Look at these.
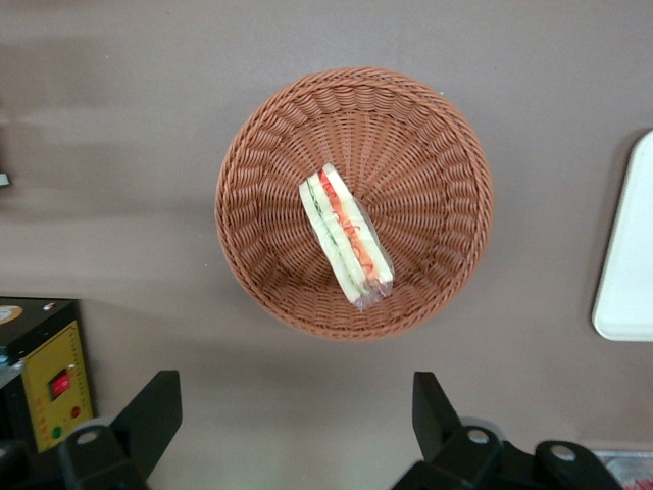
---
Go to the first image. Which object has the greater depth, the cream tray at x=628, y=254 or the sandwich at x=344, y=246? cream tray
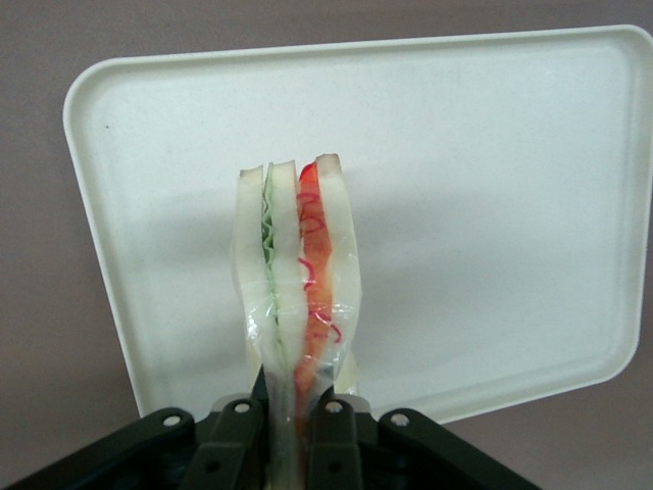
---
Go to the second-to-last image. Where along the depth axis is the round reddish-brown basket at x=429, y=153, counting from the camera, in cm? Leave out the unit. 44.3
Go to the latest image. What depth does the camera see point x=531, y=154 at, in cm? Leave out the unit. 27.4
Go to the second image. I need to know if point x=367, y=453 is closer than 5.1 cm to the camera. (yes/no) No.
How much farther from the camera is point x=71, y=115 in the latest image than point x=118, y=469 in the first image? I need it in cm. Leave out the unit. 12.2
